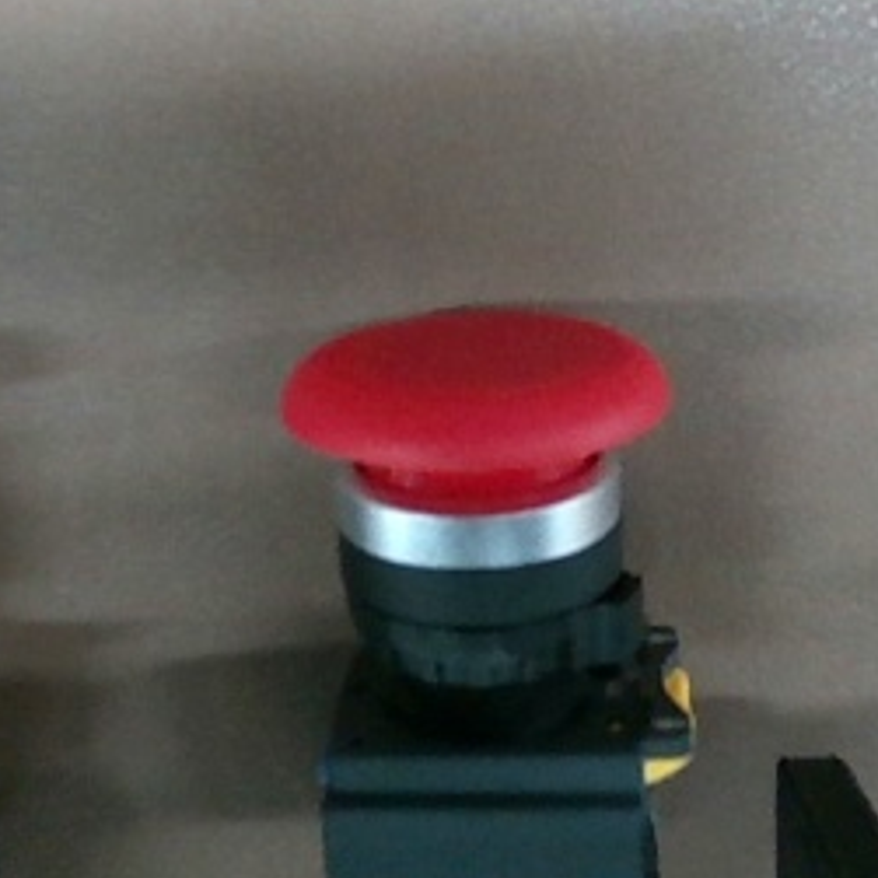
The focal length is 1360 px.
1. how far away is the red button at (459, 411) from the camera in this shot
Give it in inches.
5.3 in
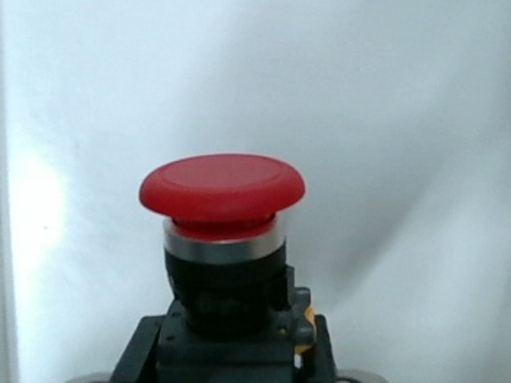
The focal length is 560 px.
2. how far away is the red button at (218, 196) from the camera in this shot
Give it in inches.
5.0 in
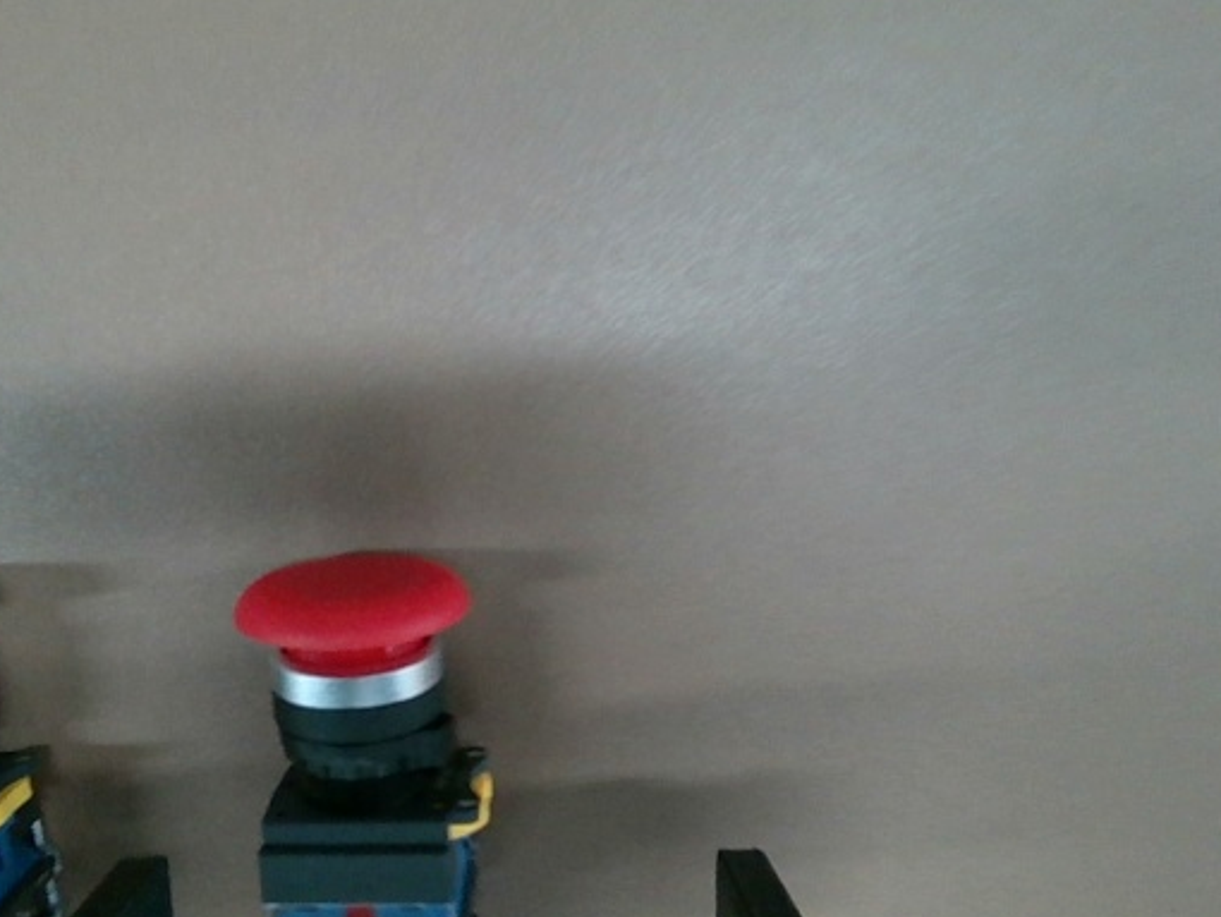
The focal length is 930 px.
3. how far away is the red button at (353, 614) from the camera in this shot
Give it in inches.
6.1 in
